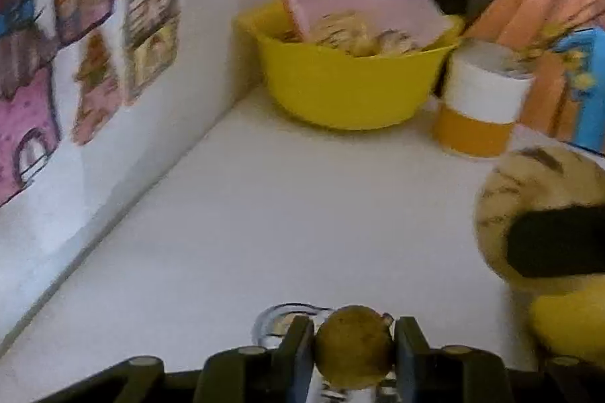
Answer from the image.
Tapping the tan round fruit at (354, 344) on its left side as the camera sees it: will that move the tan round fruit at (354, 344) away from the white-and-orange cup?
A: no
B: yes

A

If the white-and-orange cup and the tan round fruit at (354, 344) were accidentally swapped, on which side of the white-and-orange cup would the tan round fruit at (354, 344) then be, left or right?
A: left
B: right

B

With depth measured from the camera, does `depth(the tan round fruit at (354, 344)) < depth(the white-and-orange cup)` hold?
A: yes
B: no

A

Towing the tan round fruit at (354, 344) and the white-and-orange cup away from the lens together, is the tan round fruit at (354, 344) the trailing one?
A: no
B: yes

B

